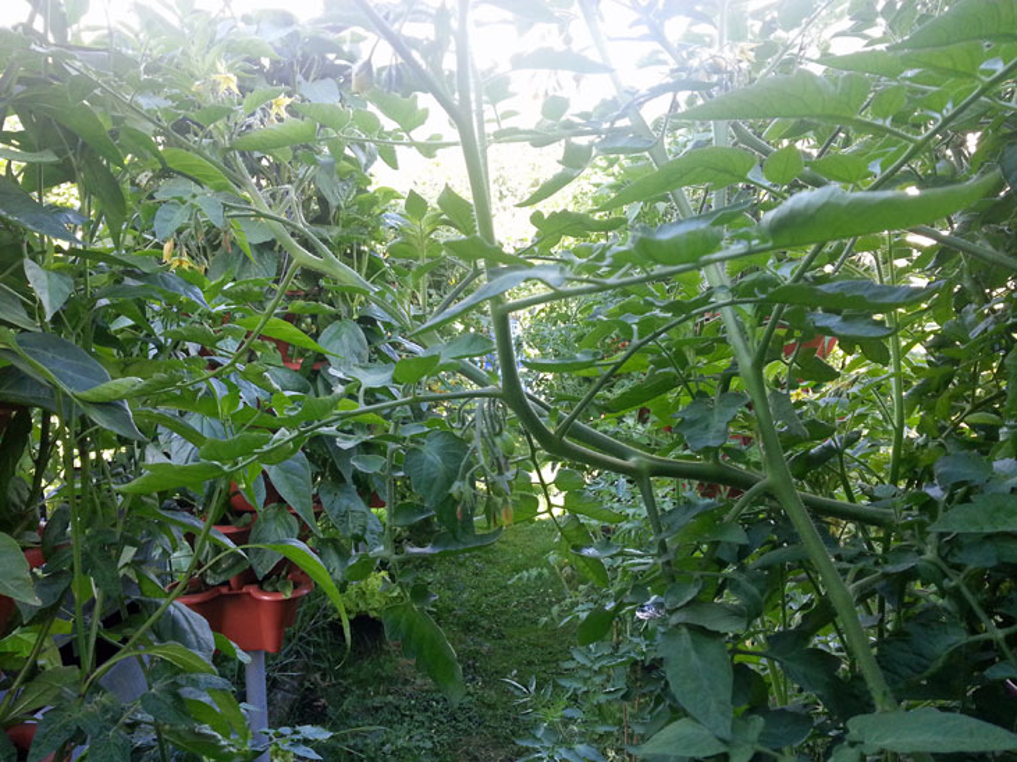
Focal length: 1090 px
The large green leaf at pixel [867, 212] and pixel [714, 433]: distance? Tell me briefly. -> Close to 29.6 cm.
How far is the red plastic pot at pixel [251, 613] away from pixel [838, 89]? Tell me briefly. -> ~139.0 cm
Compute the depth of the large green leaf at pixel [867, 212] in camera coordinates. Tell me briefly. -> Approximately 68.4 cm.
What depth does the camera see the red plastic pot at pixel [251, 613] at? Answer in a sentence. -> The depth is 184.2 cm.
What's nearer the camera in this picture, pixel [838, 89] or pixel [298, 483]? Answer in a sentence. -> Pixel [838, 89] is closer to the camera.
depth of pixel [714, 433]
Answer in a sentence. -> It's roughly 93.3 cm from the lens.
